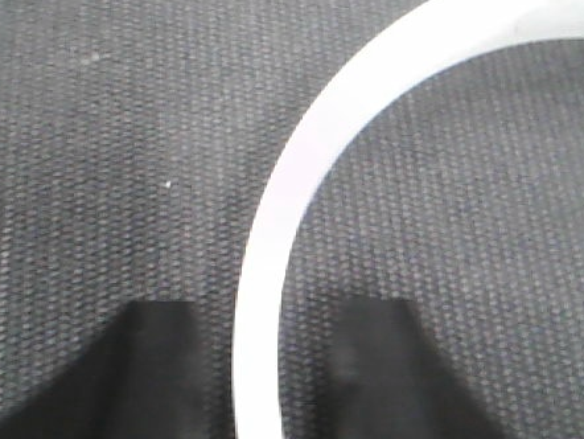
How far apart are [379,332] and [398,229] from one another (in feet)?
0.189

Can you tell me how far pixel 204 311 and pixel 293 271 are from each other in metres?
0.022

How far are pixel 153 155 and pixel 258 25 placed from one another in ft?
0.138

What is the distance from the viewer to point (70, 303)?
13.6 centimetres

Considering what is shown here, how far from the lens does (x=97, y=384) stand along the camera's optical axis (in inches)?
3.22

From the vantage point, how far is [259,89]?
0.500 ft

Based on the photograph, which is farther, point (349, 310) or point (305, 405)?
point (305, 405)

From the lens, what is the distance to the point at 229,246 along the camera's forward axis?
0.142m

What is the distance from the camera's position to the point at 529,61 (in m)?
0.163

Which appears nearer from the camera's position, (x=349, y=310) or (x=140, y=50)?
(x=349, y=310)

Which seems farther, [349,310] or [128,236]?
[128,236]

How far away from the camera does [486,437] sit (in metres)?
0.077

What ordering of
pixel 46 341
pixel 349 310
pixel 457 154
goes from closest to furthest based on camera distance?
pixel 349 310
pixel 46 341
pixel 457 154

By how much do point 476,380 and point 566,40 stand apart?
3.46 inches

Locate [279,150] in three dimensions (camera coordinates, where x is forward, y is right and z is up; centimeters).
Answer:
(14.9, -0.3, 1.6)

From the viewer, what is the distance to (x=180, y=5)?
156 mm

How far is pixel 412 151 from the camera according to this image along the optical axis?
0.153m

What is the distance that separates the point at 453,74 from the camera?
159mm

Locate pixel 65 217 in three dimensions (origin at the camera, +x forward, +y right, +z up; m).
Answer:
(0.140, -0.049, 0.000)

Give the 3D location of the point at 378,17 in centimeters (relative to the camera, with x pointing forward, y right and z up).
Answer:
(16.1, 2.2, 5.0)

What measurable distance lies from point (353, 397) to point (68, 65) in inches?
4.18

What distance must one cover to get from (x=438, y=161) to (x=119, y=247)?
75 millimetres

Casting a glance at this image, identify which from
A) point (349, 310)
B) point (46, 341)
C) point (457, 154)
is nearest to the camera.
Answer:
point (349, 310)
